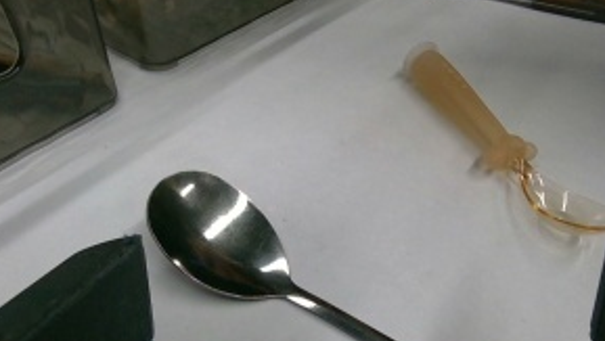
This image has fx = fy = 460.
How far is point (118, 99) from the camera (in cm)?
20.2
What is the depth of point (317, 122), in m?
0.209
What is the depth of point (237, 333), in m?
0.138
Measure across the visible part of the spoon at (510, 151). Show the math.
Physical span ~ 12.6 cm
Edges: (407, 58), (598, 230)
Span in the image = sqrt((598 - 407)**2 + (230 - 58)**2) = 257 px
